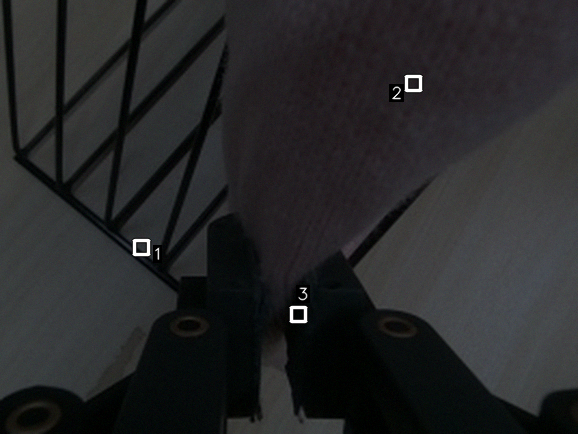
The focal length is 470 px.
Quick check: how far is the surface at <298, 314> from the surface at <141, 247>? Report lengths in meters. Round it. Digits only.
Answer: 0.15
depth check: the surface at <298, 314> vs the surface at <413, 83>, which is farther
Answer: surface at <298, 314>
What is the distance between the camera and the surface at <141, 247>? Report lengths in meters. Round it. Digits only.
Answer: 0.22
